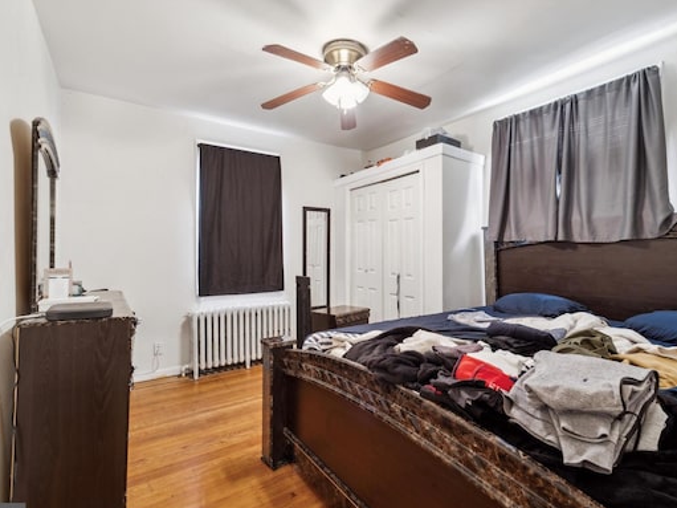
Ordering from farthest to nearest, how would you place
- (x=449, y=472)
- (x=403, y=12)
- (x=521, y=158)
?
(x=521, y=158), (x=403, y=12), (x=449, y=472)

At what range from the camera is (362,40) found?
7.48 feet

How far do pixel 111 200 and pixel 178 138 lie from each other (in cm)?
88

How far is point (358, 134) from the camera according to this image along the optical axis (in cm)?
419

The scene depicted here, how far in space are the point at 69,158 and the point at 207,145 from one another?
45.4 inches

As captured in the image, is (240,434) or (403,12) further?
(240,434)

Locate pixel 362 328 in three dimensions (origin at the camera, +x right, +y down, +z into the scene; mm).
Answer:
(155, 457, 2121)

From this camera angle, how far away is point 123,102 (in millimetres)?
3330

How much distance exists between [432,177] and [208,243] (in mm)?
2371

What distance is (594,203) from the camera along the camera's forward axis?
247 cm

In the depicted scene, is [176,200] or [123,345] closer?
[123,345]

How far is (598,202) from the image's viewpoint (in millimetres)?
2441

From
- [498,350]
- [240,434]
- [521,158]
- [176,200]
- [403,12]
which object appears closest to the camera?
[498,350]

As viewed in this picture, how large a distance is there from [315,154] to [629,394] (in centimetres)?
413

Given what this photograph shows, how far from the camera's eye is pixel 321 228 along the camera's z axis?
4493mm

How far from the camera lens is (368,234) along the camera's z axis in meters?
4.11

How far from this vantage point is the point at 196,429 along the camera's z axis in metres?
2.47

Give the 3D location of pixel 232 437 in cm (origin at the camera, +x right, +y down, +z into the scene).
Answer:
(-69, 121, 234)

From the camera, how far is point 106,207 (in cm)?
326

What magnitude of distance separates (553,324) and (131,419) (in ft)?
9.78

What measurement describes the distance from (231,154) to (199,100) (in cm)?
65

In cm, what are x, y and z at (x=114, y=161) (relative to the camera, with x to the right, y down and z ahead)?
(-206, -86, 329)
